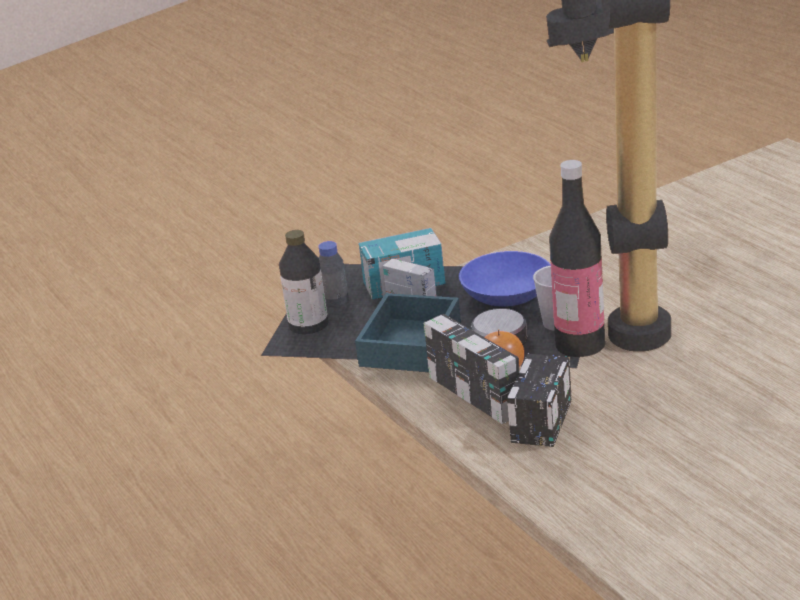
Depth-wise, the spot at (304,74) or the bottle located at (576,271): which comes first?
the bottle located at (576,271)

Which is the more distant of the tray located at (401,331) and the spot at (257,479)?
the spot at (257,479)

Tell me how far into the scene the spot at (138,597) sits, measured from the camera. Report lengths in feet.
9 ft

